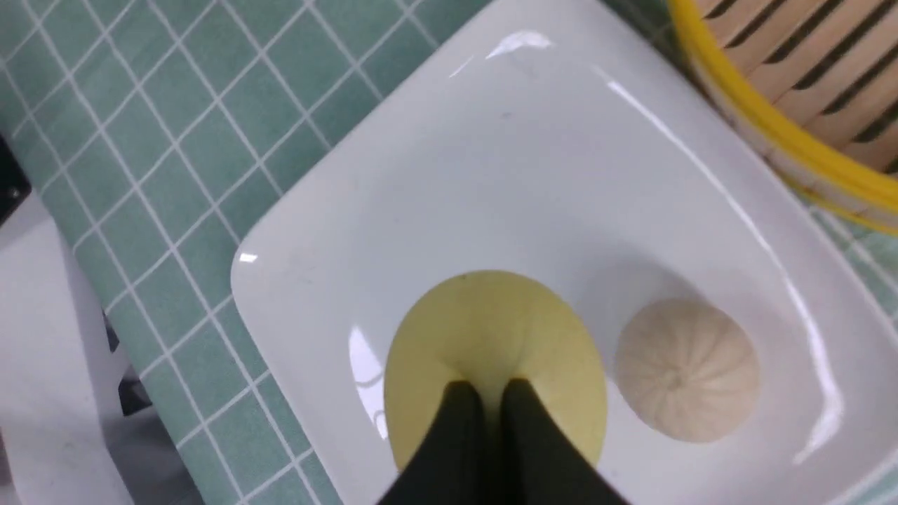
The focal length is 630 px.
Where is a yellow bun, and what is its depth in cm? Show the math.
Location: (491, 332)
Edge pixels: (385, 371), (600, 365)
Size in pixels = sqrt((600 - 385)**2 + (371 - 365)**2) = 215 px
Physical size ~ 4.4 cm
Distance from the camera = focal length * physical size / size in pixels = 630 * 4.4 / 215 = 12.9 cm
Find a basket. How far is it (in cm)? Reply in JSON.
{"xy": [793, 58], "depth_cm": 24.8}
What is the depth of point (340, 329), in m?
0.335
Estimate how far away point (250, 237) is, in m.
0.344
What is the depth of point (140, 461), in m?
0.520
